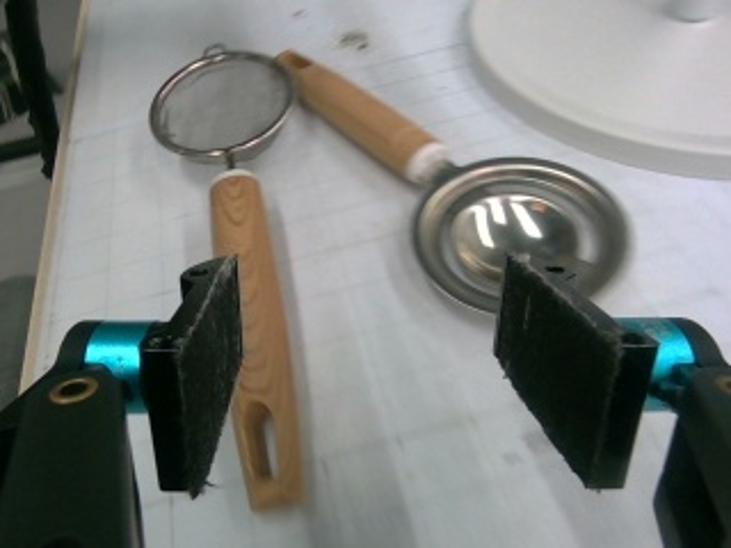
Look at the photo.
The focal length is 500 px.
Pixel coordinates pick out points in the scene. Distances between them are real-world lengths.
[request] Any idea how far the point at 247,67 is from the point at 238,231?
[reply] 11.1 centimetres
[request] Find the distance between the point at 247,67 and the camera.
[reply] 24.1 centimetres
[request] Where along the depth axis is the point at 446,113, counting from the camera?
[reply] 24.3 centimetres
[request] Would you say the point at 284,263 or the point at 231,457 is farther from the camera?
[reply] the point at 284,263
